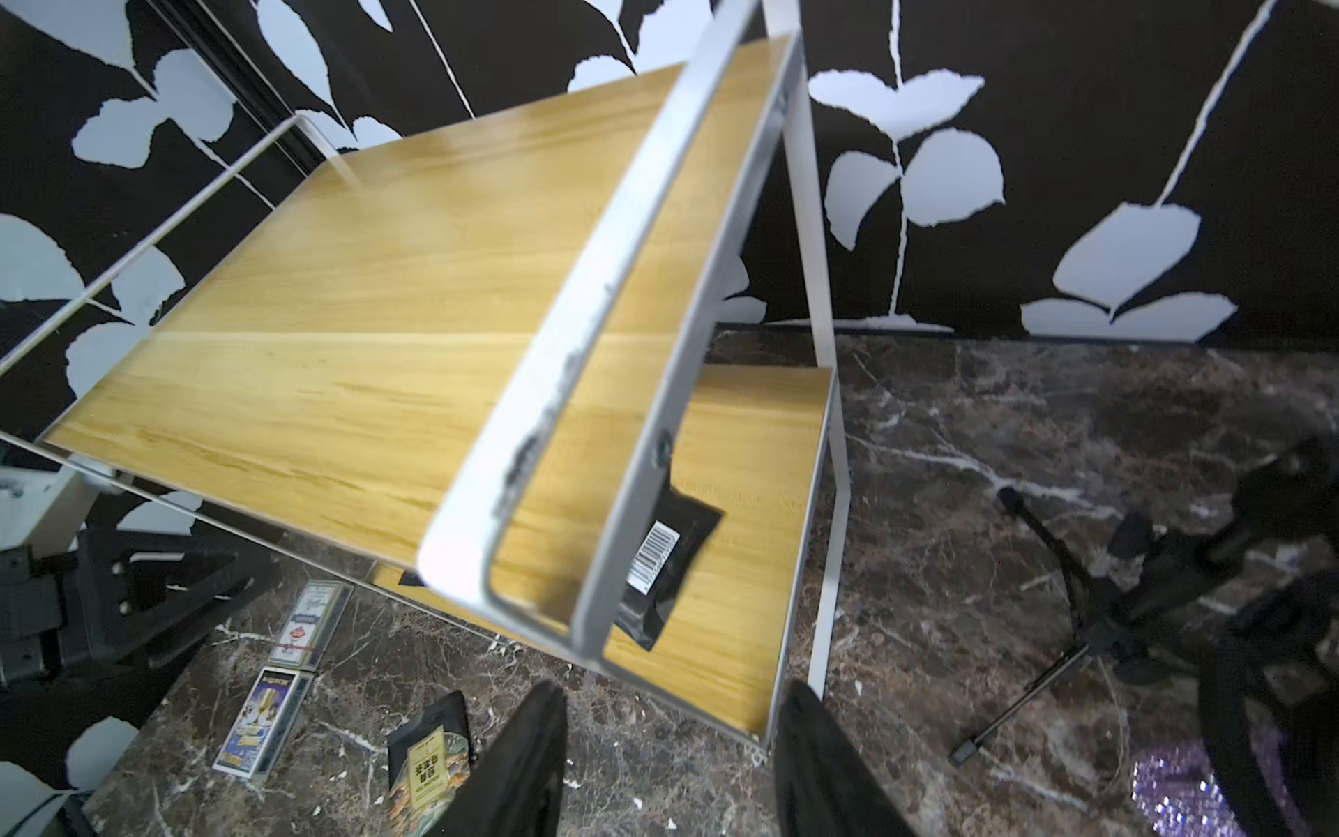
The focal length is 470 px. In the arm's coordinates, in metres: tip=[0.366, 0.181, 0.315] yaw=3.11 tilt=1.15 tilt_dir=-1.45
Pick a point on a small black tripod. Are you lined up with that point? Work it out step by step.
Small black tripod: at (1188, 562)
Spot straight below the gripper: (805, 788)
Error right in the picture ≈ 0.180 m
Error up in the picture ≈ 0.063 m
Picture right, in the arm's axes = (cos(yaw), sin(yaw)) = (cos(3.11), sin(3.11)) = (-1.000, 0.032)
Picture up, in the arm's axes = (-sin(yaw), cos(yaw)) = (-0.032, -1.000)
Move = error right × picture right + error up × picture up = 0.180 × (-1.000, 0.032) + 0.063 × (-0.032, -1.000) = (-0.182, -0.057) m
Goal = tip + move = (0.366, 0.181) + (-0.182, -0.057) = (0.184, 0.124) m
Distance to move = √((-0.182)² + (-0.057)²) = 0.191 m
Lined up (within 0.02 m)? 0.191 ≥ 0.02, so no
